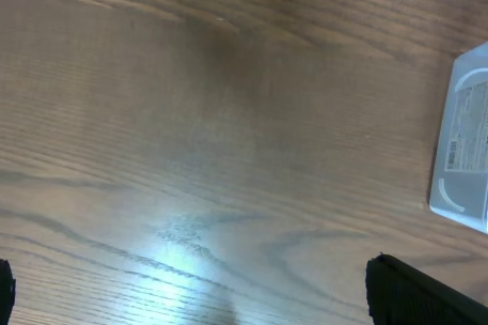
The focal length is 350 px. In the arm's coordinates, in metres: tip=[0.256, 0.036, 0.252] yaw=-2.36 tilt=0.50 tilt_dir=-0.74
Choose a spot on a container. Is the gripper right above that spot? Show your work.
Container: at (487, 165)
Spot straight below the gripper: (205, 194)
Gap right in the picture ≈ 0.217 m
Gap up in the picture ≈ 0.033 m
Picture right, in the arm's axes = (cos(yaw), sin(yaw)) = (cos(-2.36), sin(-2.36)) = (-0.710, -0.704)
Picture up, in the arm's axes = (-sin(yaw), cos(yaw)) = (0.704, -0.710)
Move = gap right × picture right + gap up × picture up = 0.217 × (-0.710, -0.704) + 0.033 × (0.704, -0.710) = (-0.131, -0.176) m
Goal = tip + move = (0.256, 0.036) + (-0.131, -0.176) = (0.125, -0.140) m
Length of the move = √((-0.131)² + (-0.176)²) = 0.219 m
Lined up (within 0.02 m)? 0.219 ≥ 0.02, so no
